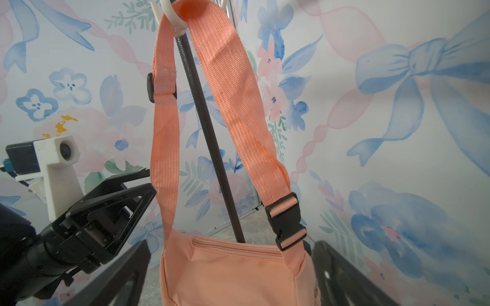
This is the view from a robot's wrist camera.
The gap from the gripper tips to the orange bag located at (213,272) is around 0.255 m.
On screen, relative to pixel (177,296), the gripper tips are higher.
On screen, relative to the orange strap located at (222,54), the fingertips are lower.
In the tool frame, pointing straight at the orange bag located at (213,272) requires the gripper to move down.
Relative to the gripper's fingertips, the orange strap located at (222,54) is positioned 0.013 m to the left, 0.093 m up and 0.119 m forward.
